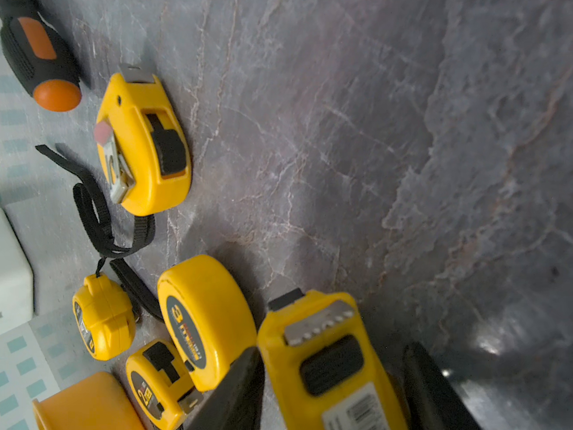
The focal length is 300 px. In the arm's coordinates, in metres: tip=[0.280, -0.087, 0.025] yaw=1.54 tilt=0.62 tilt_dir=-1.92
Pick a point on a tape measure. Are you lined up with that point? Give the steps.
Tape measure: at (335, 393)
Where the gripper would land if lowered straight down: (361, 335)
Error right in the image ≈ 0.013 m (measured in the arm's xy plane; from this camera angle, the point appears left of the landing spot)
Error up in the image ≈ 0.014 m (measured in the arm's xy plane; from this camera angle, the point appears below the landing spot)
Image right, in the arm's axes = (cos(yaw), sin(yaw)) = (cos(1.54), sin(1.54)) = (0.031, 1.000)
Image up, in the arm's axes = (-sin(yaw), cos(yaw)) = (-1.000, 0.031)
Move = error right × image right + error up × image up = 0.013 × (0.031, 1.000) + 0.014 × (-1.000, 0.031) = (-0.014, 0.013) m
New position = tip + move = (0.280, -0.087) + (-0.014, 0.013) = (0.266, -0.074) m
Length of the move = √((-0.014)² + 0.013²) = 0.019 m
Lined up (within 0.02 m)? 0.019 < 0.02, so yes
